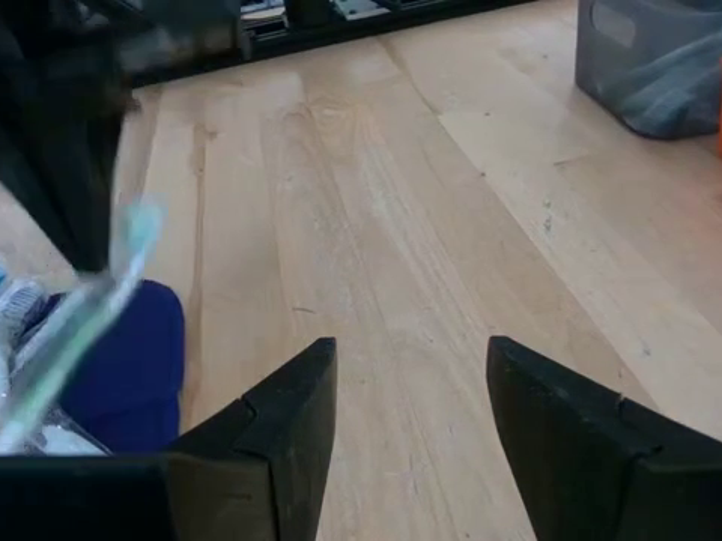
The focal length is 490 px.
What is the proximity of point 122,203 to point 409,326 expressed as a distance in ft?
0.80

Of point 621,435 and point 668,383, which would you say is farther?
point 668,383

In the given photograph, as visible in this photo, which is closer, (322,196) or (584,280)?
(584,280)

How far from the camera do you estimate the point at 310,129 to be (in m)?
0.40

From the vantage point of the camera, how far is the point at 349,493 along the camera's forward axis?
18.5 centimetres

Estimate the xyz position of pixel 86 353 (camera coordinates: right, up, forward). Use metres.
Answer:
(-0.141, -0.043, 0.250)

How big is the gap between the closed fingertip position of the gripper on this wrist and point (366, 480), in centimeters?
10.1

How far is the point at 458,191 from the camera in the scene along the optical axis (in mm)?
314

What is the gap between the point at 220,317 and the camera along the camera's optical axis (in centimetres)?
26.1

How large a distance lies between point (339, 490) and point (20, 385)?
16.0 centimetres

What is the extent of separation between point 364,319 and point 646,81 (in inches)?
9.69

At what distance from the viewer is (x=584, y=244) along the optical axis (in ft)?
0.87

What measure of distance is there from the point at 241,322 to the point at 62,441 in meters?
0.09

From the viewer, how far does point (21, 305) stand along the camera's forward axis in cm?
26.4

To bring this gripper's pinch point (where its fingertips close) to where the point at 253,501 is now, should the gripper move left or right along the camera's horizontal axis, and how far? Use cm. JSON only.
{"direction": "left", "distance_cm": 2.3}

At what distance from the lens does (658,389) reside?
19.8 centimetres

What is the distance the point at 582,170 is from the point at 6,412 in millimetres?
340

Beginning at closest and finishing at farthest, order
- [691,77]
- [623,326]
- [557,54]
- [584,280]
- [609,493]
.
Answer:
[609,493]
[623,326]
[584,280]
[691,77]
[557,54]

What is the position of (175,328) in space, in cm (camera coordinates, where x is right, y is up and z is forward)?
(-9.8, -3.0, 25.6)

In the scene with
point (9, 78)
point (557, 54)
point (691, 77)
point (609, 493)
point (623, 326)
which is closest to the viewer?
point (609, 493)

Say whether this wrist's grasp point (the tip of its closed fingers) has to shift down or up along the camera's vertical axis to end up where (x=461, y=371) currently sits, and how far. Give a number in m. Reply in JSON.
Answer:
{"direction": "down", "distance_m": 0.026}

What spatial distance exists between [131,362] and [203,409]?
5.1cm

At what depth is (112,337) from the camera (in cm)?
25.6

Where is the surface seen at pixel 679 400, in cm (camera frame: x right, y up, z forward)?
(12.8, -5.2, 19.3)

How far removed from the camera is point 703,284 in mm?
234

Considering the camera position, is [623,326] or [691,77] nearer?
[623,326]

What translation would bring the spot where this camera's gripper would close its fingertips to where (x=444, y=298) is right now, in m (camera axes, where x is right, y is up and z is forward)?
(0.032, 0.005, 0.141)
